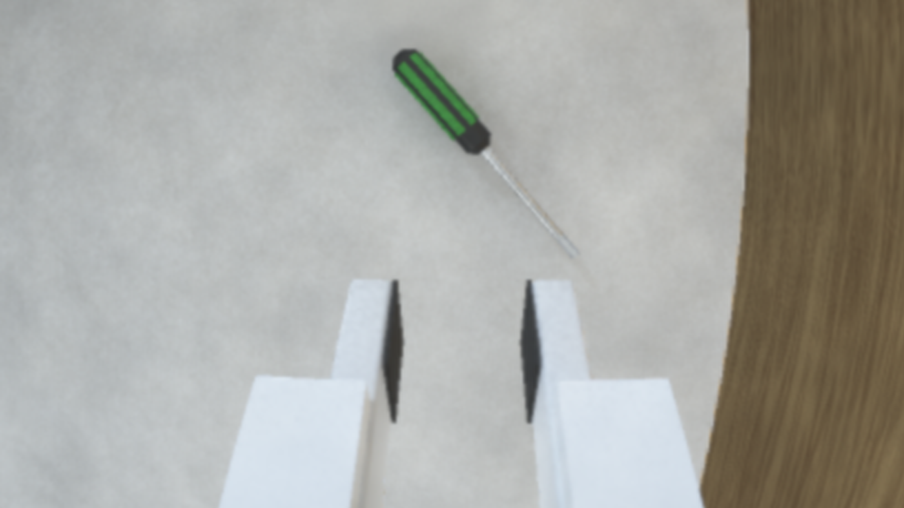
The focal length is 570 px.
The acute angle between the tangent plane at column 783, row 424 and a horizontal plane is 90 deg.
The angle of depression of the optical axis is 80 deg.
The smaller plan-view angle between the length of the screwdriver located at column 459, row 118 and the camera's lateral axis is 48 deg.
